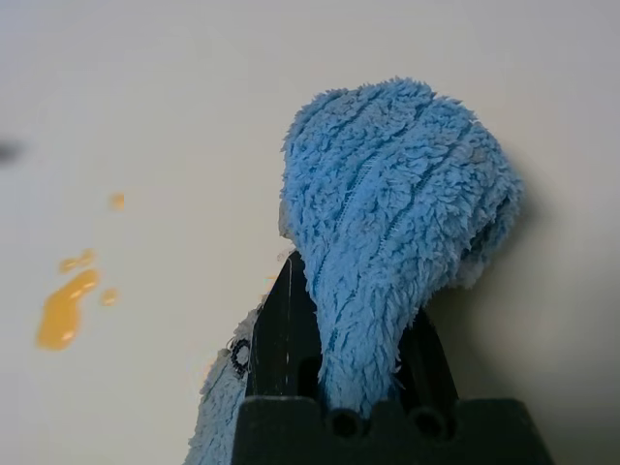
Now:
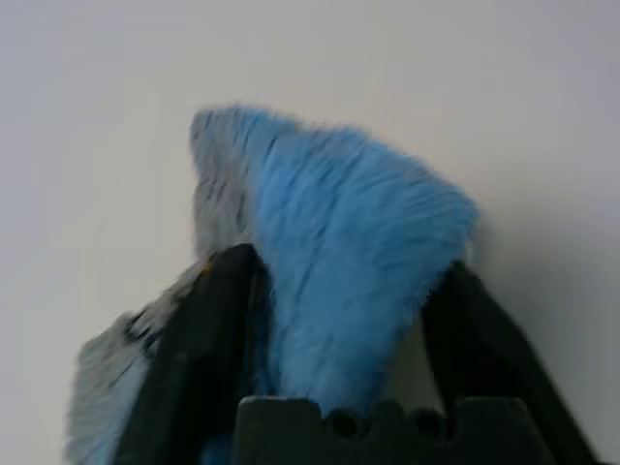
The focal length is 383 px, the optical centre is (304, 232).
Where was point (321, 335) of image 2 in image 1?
moved
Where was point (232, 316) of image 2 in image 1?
on the gripper
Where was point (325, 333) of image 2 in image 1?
moved
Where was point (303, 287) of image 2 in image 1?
moved
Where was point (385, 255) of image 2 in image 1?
moved
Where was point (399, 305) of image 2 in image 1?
moved
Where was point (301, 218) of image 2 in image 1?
moved
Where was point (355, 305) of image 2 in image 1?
moved
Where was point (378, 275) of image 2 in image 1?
moved
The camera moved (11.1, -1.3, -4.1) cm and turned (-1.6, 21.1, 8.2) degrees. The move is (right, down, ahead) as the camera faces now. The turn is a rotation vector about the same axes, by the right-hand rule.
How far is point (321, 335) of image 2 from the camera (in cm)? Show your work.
In image 1: it moved, so can't triangulate
Estimated depth ≈ 9.0 cm
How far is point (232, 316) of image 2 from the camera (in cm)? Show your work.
In image 1: it moves with the camera, so can't triangulate
Estimated depth ≈ 8.9 cm
